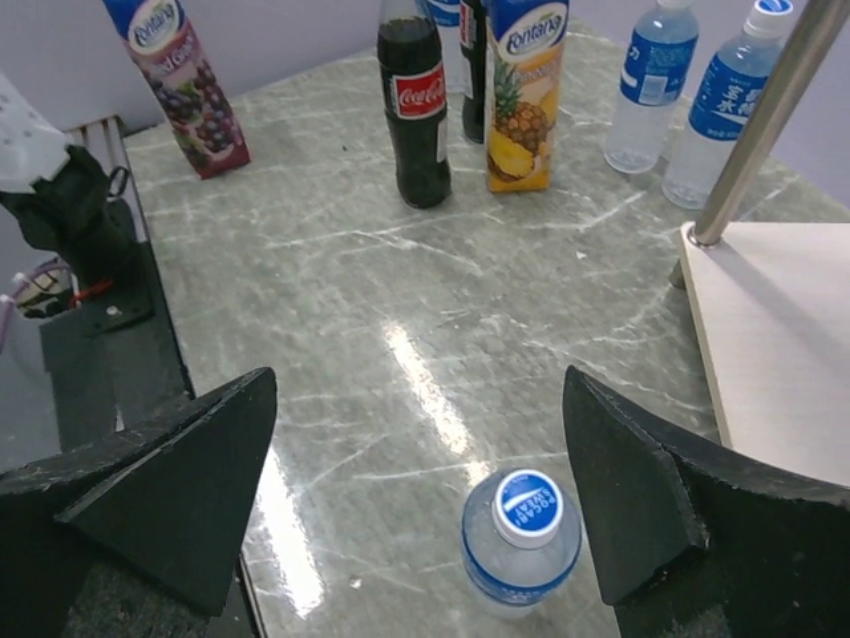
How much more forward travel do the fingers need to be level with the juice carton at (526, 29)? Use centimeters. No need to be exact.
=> About 41 centimeters along the axis.
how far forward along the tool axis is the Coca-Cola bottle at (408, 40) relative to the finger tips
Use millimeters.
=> Something like 397 millimeters.
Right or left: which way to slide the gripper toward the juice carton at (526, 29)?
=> Confirmed: right.
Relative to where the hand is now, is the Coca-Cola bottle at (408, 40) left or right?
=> I'm going with left.
